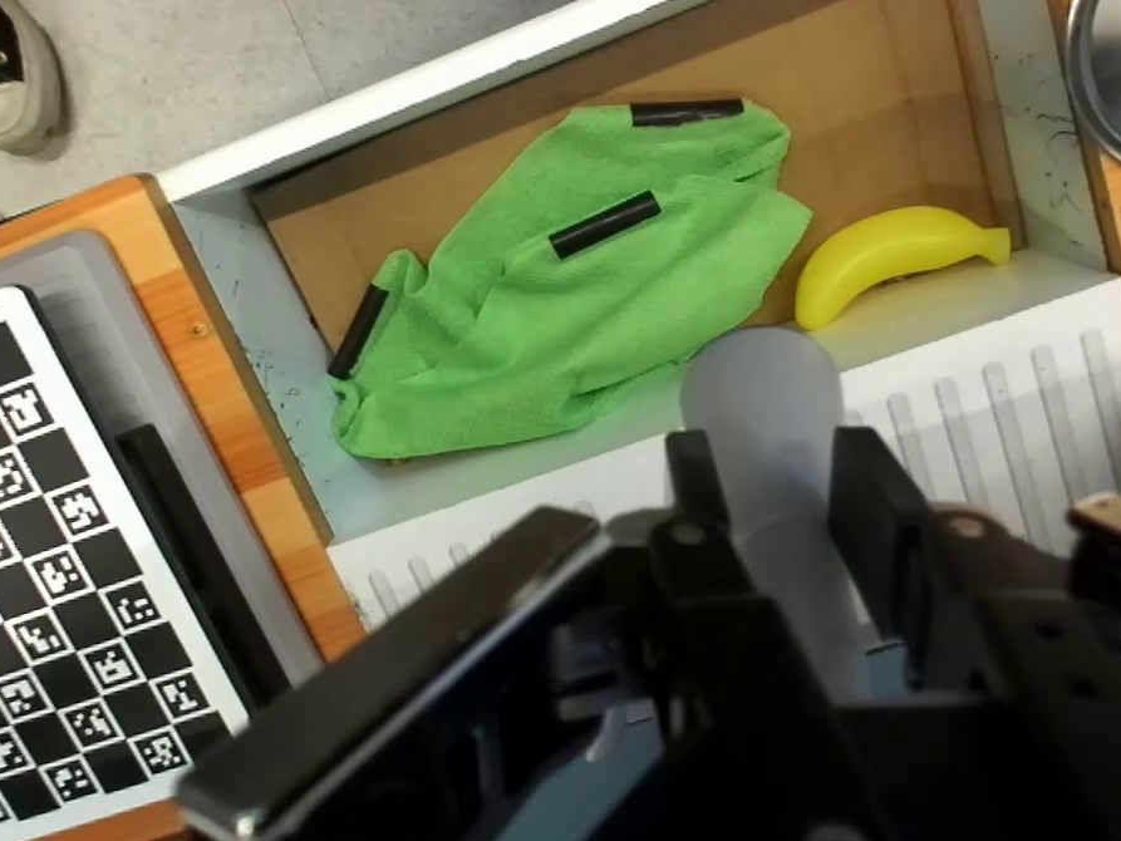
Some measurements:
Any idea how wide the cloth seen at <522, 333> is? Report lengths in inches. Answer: The real width of the cloth seen at <522, 333> is roughly 4.6 inches.
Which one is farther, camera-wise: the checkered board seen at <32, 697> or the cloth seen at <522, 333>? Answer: Between the checkered board seen at <32, 697> and the cloth seen at <522, 333>, the more distant from the lens is the cloth.
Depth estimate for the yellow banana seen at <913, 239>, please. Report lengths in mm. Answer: The range from the camera to the yellow banana seen at <913, 239> is 416 millimetres.
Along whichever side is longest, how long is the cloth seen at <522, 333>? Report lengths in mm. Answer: The longest visible dimension of the cloth seen at <522, 333> is 254 millimetres.
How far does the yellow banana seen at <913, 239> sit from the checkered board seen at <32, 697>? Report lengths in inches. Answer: The vector from the checkered board seen at <32, 697> to the yellow banana seen at <913, 239> has a length of 16.2 inches.
